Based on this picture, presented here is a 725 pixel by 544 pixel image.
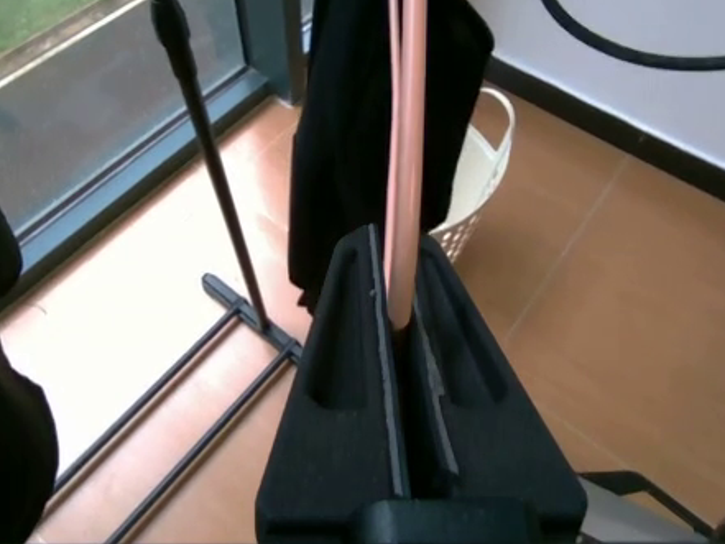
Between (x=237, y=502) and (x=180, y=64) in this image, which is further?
(x=237, y=502)

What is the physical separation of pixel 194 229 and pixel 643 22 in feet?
3.87

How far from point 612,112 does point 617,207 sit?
0.869 feet

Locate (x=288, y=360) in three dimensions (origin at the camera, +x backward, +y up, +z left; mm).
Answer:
(-1161, -192, 162)

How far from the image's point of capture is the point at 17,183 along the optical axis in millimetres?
1207

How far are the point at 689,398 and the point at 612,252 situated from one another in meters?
0.37

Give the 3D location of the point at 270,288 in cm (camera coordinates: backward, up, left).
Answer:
(-125.1, -3.7, 21.7)

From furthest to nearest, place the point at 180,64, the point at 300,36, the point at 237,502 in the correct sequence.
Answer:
the point at 300,36, the point at 237,502, the point at 180,64

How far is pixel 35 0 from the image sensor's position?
1.01m

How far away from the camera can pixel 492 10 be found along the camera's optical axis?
1457 mm

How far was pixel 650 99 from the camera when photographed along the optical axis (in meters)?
1.36

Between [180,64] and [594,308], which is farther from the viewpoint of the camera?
[594,308]

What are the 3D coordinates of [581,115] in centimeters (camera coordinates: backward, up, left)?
(-149.8, 43.7, -60.8)

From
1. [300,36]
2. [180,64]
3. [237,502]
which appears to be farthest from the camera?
[300,36]

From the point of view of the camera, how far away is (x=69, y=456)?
1.05 metres

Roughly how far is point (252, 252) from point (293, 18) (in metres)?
0.61

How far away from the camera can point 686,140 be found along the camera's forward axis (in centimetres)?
136.7

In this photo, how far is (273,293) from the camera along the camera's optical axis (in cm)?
124.6

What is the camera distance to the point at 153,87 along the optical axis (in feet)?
4.38

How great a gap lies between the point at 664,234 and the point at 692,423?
1.567 ft

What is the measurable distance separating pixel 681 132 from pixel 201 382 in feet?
4.31

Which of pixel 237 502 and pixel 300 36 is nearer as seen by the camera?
pixel 237 502

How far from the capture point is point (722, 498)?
3.405ft
